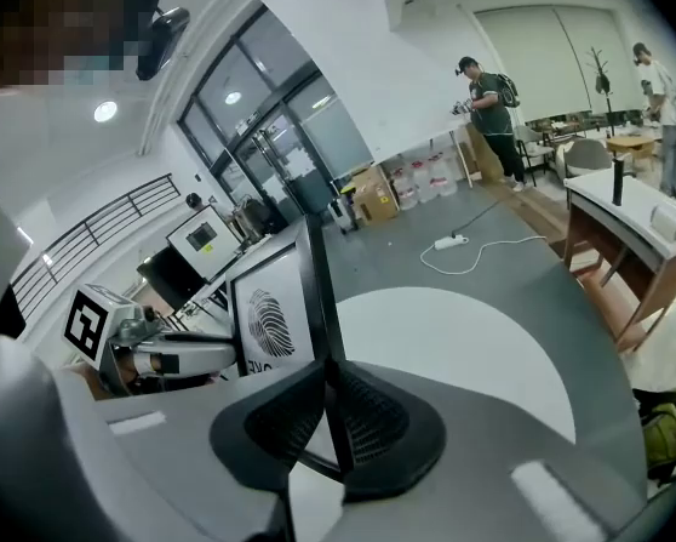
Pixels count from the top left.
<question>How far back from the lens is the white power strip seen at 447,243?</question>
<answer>Estimated at 1.36 metres.</answer>
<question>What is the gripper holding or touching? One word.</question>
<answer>Frame</answer>
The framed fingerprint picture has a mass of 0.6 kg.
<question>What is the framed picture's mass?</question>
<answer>The framed picture has a mass of 0.6 kg.</answer>
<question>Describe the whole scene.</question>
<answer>A wrist or hand-held camera looks past dark gripper fingers at a black-framed picture with a fingerprint design, above a grey and white surface. Another gripper-like device with a black-and-white marker is at the left. Beyond are glass doors, a cardboard box, plastic bottles, tables and chairs, and two people standing on the right.</answer>
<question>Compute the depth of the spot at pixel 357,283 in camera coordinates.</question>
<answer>1.64 metres or so.</answer>
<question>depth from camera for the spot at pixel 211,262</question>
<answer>1.22 metres or so.</answer>
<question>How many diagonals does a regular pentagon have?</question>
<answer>Five diagonals</answer>
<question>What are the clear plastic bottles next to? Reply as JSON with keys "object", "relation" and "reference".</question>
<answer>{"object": "clear plastic bottles", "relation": "next to", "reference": "cardboard box"}</answer>
